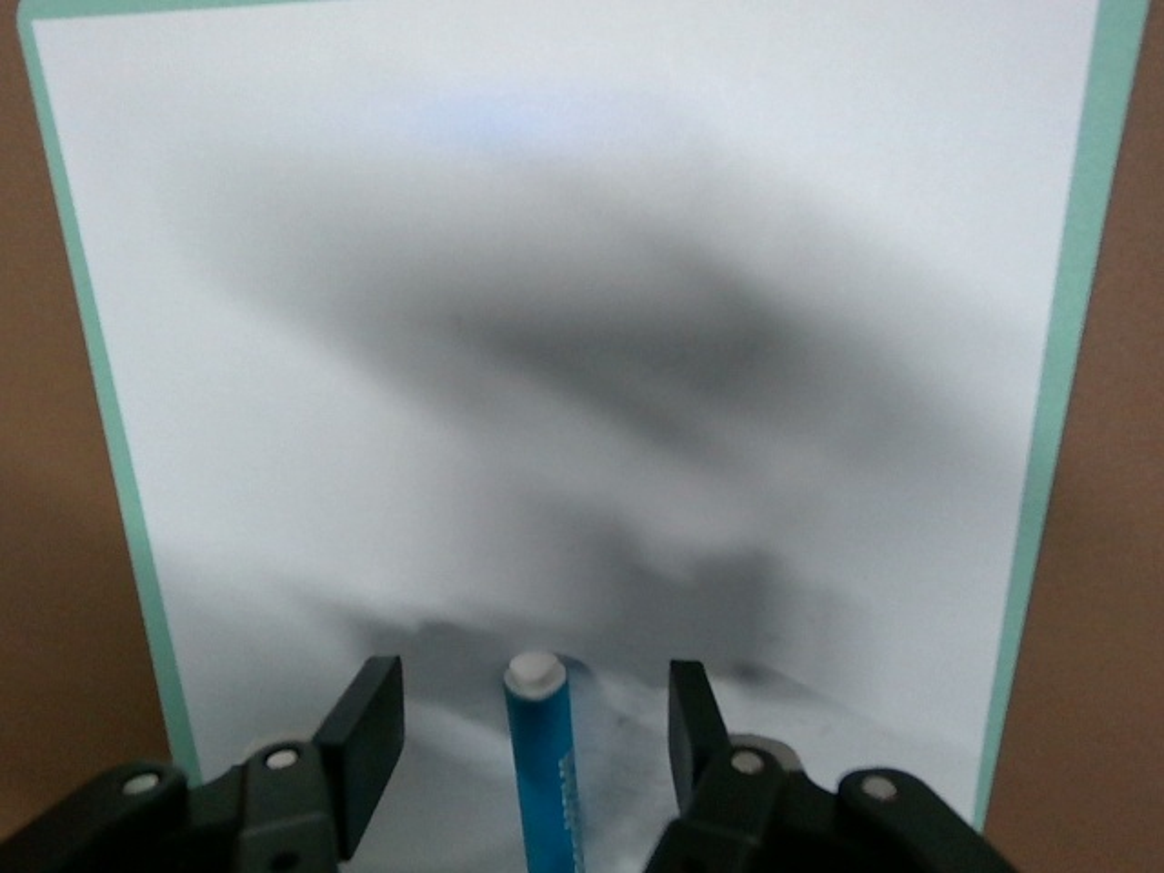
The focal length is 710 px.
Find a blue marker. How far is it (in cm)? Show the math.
Location: (541, 773)
Opposite edges: (515, 767), (575, 759)
Span in the image = sqrt((575 - 515)^2 + (767 - 759)^2) = 61 px
True span: about 1.5 cm
Depth = focal length * true span / span in the image = 710 * 1.5 / 61 = 17.5 cm
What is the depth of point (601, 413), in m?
0.159
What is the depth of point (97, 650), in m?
0.193
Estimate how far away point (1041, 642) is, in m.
0.164
